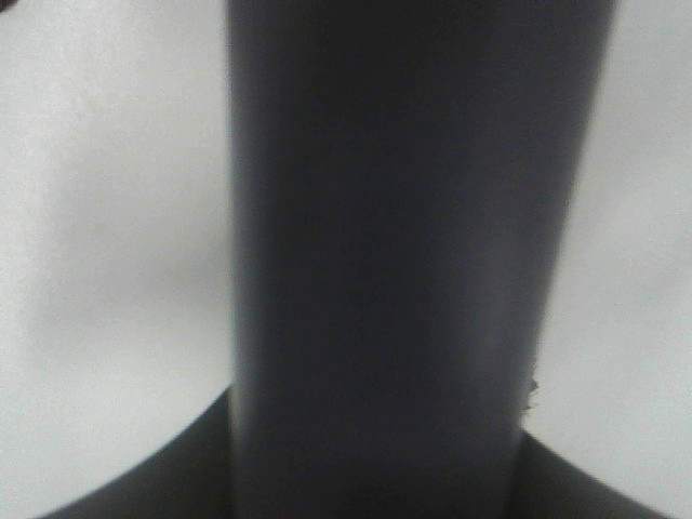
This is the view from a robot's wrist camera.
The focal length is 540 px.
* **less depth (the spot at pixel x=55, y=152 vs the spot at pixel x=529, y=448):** The spot at pixel x=529, y=448.
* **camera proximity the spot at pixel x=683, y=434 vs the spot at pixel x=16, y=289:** The spot at pixel x=16, y=289.
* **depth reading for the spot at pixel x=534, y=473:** 2.8 inches.
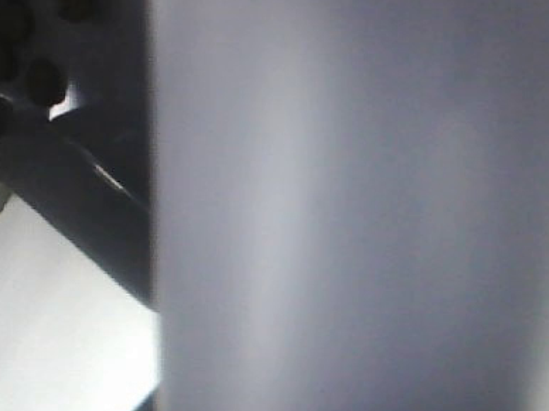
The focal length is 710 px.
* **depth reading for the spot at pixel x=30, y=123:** 6.6 inches.
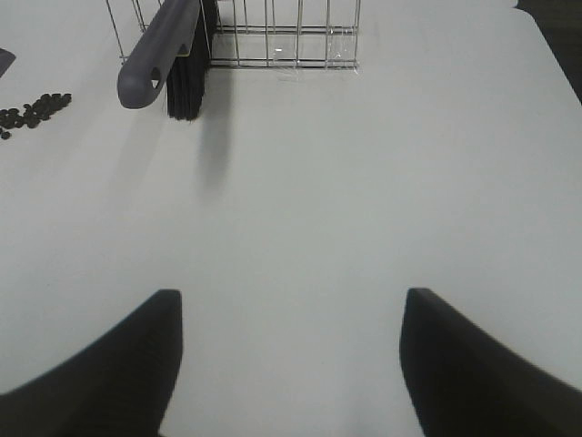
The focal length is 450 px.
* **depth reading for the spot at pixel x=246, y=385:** 13.1 inches.
